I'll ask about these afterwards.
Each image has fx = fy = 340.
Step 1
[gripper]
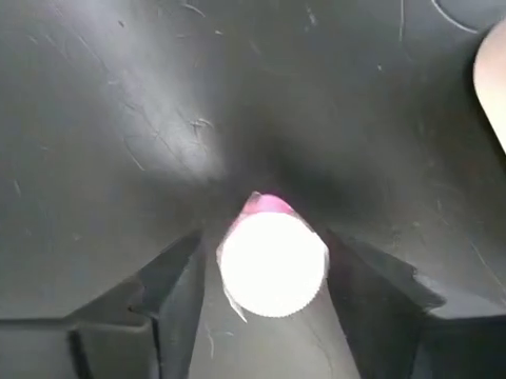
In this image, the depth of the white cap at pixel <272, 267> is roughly 3.6 inches.
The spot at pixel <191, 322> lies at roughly 3.3 inches from the camera.
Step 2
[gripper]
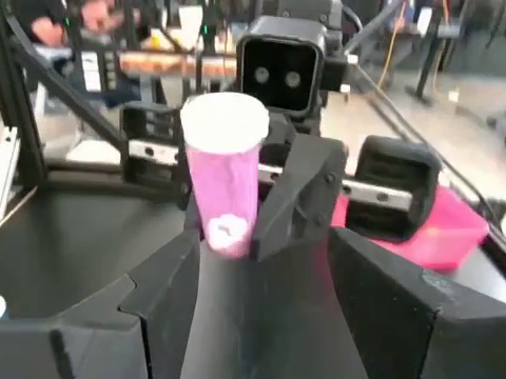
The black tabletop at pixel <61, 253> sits 17.2 inches from the camera.
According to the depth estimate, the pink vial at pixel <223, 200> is 4.5 inches from the camera.
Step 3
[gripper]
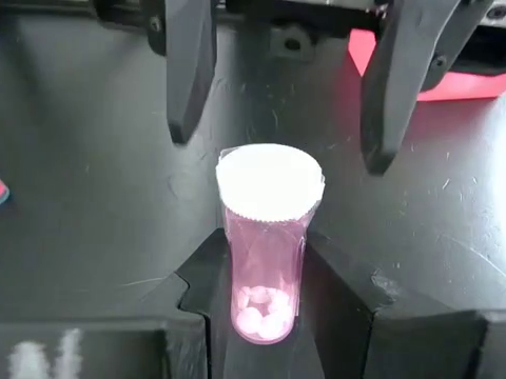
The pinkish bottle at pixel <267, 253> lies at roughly 3.4 inches from the camera.
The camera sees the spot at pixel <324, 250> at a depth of 3.5 inches.
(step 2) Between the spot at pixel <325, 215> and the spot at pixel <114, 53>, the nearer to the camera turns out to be the spot at pixel <325, 215>.
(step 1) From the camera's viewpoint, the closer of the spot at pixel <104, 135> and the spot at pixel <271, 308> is the spot at pixel <271, 308>.
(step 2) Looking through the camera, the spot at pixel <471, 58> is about 171.3 inches away.
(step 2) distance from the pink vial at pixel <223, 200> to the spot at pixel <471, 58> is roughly 208.4 inches
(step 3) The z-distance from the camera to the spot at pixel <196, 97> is 3.8 inches.
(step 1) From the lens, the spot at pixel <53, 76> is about 5.8 inches away.
